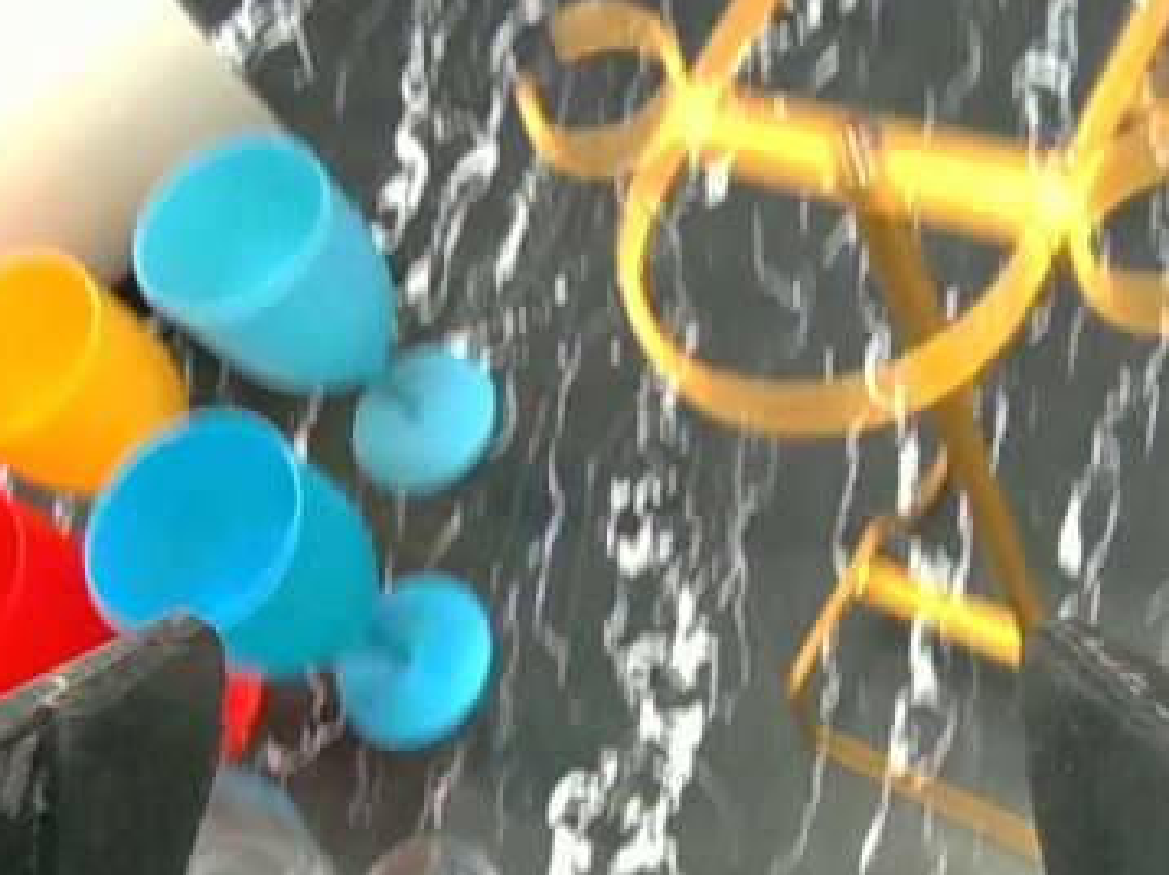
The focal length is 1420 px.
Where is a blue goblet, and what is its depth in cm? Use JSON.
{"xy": [315, 275], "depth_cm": 52.3}
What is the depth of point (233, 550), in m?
0.550
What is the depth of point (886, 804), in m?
0.540
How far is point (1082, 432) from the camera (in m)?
0.579
